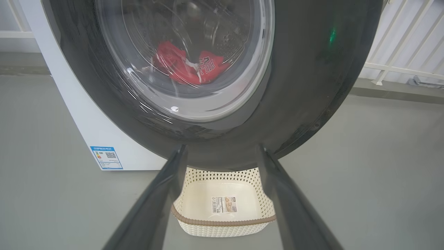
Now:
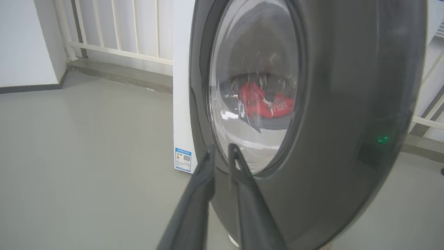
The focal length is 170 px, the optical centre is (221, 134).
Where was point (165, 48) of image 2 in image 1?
hidden
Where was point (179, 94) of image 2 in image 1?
[59, 75]
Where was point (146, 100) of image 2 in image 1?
[52, 91]
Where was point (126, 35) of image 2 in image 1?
out of view
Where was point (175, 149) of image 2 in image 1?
[91, 148]
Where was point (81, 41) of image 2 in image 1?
out of view
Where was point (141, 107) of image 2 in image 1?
[45, 101]
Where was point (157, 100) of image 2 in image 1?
hidden
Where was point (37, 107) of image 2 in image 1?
out of view
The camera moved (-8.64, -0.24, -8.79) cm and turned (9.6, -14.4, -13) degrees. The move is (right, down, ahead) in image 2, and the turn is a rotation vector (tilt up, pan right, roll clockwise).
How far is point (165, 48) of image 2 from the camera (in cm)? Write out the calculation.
Same point in image 1: hidden, so can't triangulate
Depth ≈ 135.6 cm
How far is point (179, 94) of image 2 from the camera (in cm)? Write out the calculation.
Same point in image 1: (59, 75)
Lens distortion: too large to triangulate
Depth ≈ 53.4 cm
